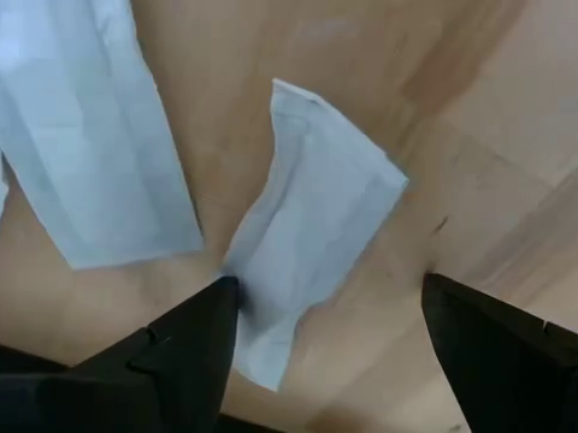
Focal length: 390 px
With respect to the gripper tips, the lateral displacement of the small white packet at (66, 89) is 5.3 cm to the left.
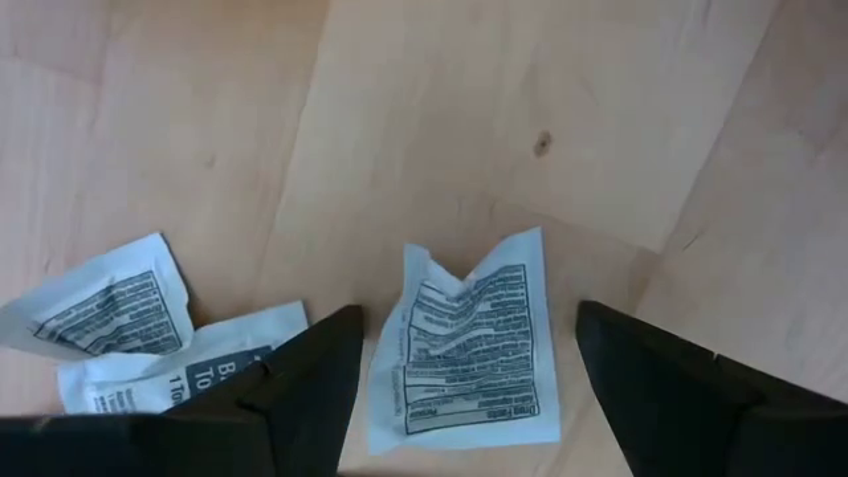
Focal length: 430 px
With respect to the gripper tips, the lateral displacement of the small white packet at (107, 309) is 8.8 cm to the left.
